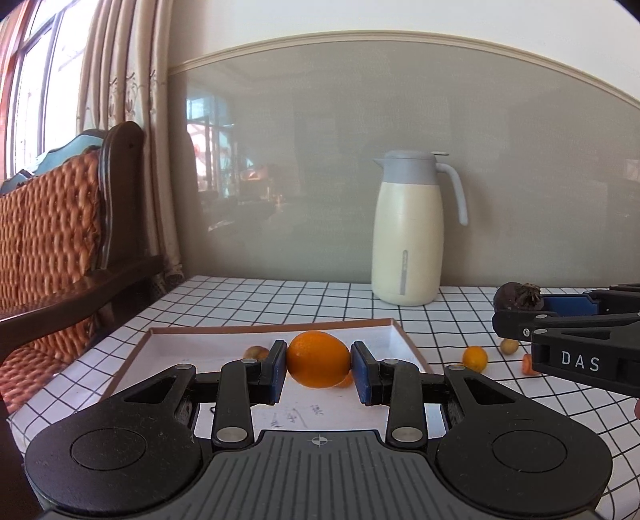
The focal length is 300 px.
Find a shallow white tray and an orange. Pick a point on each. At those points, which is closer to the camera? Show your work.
Shallow white tray: at (303, 409), depth ≈ 29.6 cm
Orange: at (319, 360), depth ≈ 13.5 cm
Compare the depths: 13.5 < 29.6
Answer: orange
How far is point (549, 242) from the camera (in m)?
0.564
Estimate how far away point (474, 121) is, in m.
0.523
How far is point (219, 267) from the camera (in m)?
0.737
